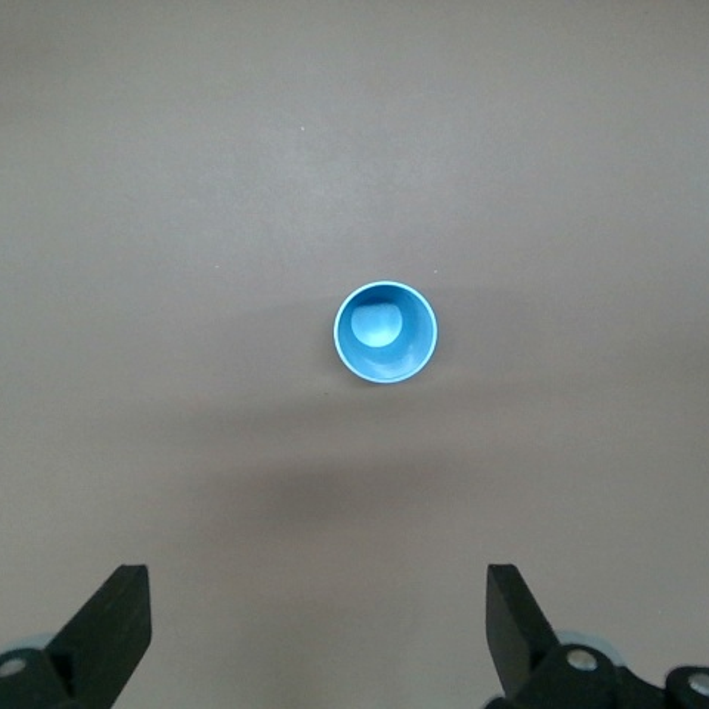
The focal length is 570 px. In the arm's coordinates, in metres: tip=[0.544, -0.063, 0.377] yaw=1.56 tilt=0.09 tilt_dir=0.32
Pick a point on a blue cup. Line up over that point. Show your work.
Blue cup: pixel (386, 324)
Going straight down, the gripper lands at: (333, 358)
Offset right in the image: about 0.050 m
Offset up in the image: about 0.033 m
Image right, in the arm's axes = (cos(yaw), sin(yaw)) = (cos(1.56), sin(1.56)) = (0.011, 1.000)
Image up, in the arm's axes = (-sin(yaw), cos(yaw)) = (-1.000, 0.011)
Move = offset right * image right + offset up * image up = 0.050 * (0.011, 1.000) + 0.033 * (-1.000, 0.011) = (-0.032, 0.050) m
Target = tip + move = (0.544, -0.063) + (-0.032, 0.050) = (0.512, -0.013) m
Distance to move = sqrt((-0.032)^2 + 0.050^2) = 0.059 m
Lined up before moving (within 0.02 m)? 0.059 >= 0.02, so no
